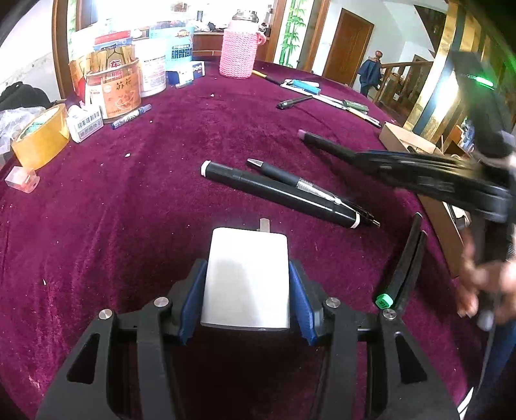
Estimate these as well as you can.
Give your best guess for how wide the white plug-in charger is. 4.4 centimeters.
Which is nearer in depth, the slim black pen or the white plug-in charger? The white plug-in charger.
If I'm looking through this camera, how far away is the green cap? 11.2 centimeters.
